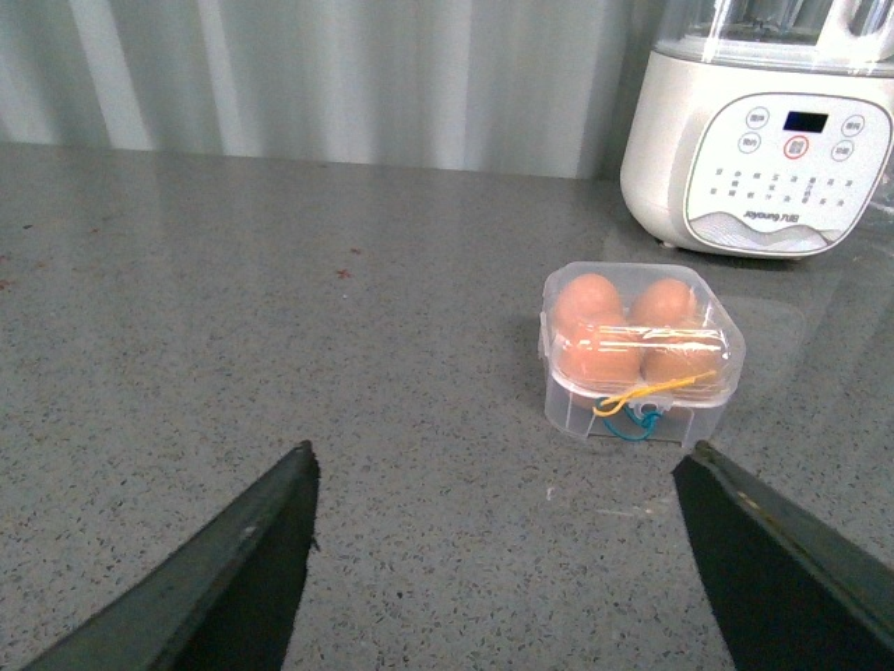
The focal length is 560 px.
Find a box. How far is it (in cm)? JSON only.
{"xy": [640, 348], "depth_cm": 28.3}
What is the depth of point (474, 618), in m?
0.211
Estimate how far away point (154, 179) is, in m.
0.663
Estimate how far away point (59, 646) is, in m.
0.057
